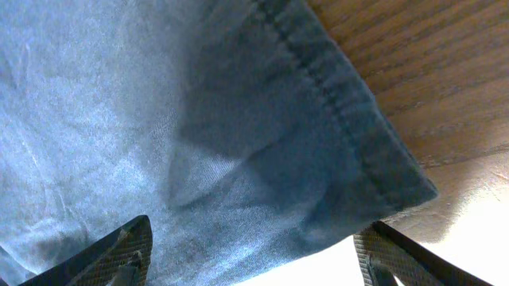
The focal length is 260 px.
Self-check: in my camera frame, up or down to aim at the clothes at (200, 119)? up
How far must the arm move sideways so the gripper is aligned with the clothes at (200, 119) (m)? left: 0.021
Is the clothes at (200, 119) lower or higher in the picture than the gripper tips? higher
